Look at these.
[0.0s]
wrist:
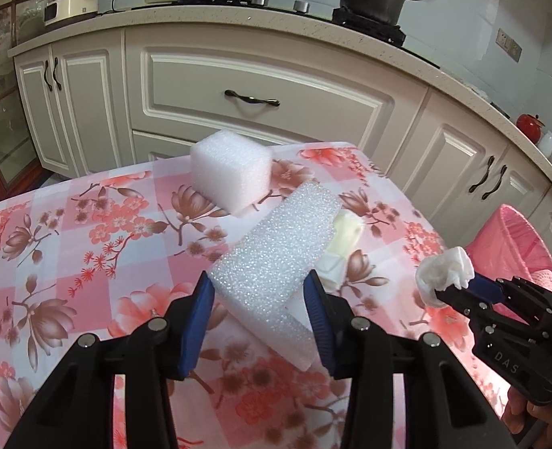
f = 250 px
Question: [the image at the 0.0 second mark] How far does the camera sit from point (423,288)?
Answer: 7.2 in.

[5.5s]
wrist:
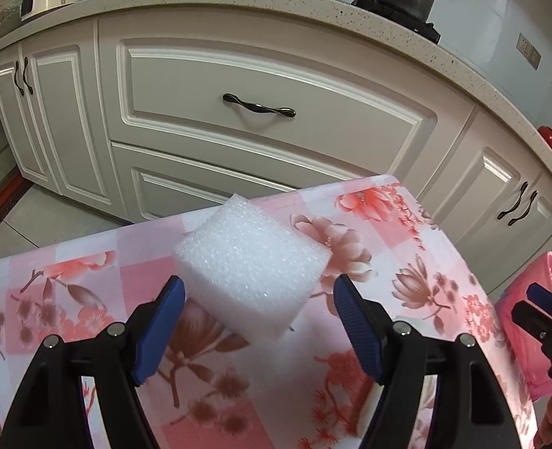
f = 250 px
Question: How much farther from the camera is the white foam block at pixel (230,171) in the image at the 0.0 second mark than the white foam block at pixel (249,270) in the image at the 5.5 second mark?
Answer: 4.0 in.

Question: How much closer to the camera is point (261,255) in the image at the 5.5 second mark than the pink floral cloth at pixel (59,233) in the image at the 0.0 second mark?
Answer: 2.7 in.

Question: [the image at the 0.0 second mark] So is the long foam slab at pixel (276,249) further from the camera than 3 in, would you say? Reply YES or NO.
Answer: YES.

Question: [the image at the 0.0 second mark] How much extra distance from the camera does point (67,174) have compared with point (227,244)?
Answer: 24.4 in.

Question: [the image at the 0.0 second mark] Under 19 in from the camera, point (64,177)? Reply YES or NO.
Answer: NO.

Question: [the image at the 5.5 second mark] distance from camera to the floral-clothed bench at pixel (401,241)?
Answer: 9.3 in.

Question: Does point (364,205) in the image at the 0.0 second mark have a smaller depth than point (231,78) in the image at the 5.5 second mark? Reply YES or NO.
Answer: YES.

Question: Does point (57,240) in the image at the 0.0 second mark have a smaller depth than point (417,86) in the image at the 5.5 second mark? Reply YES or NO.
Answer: YES.

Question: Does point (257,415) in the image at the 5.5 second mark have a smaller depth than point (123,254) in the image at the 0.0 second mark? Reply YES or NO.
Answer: YES.

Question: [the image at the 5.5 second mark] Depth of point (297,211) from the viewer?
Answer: 9.0 in.

